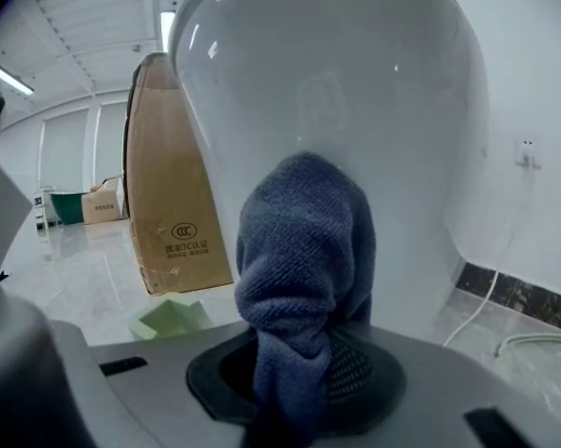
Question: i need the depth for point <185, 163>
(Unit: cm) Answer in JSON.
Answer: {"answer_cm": 37}

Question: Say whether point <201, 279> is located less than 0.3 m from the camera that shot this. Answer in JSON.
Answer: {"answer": false}

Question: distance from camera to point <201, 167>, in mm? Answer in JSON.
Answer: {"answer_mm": 388}

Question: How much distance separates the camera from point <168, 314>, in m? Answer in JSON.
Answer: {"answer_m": 0.21}

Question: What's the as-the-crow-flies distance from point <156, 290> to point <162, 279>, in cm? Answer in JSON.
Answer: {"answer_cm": 4}

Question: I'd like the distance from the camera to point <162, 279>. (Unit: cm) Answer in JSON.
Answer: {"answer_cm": 38}

